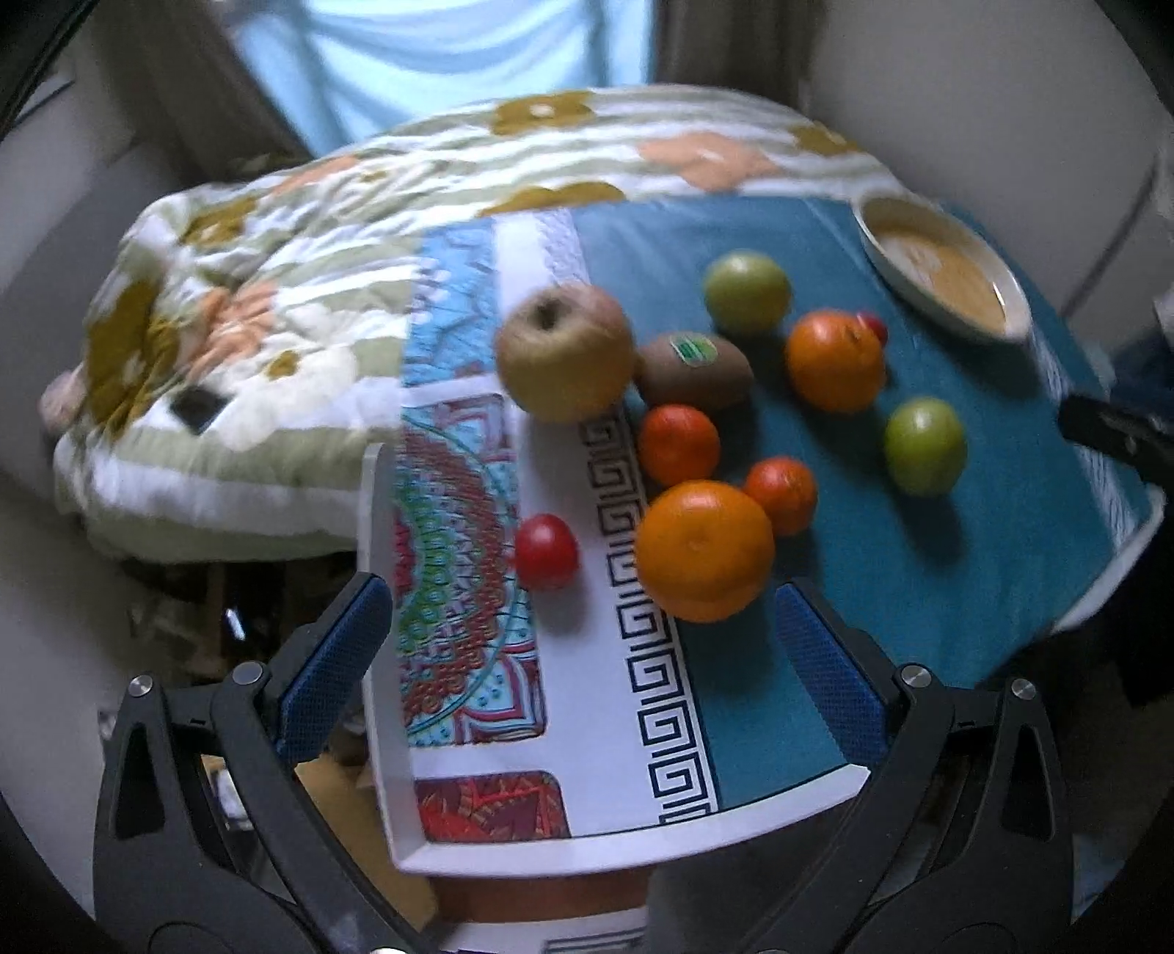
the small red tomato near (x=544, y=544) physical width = 1 inch.
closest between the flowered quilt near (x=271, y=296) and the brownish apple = The brownish apple.
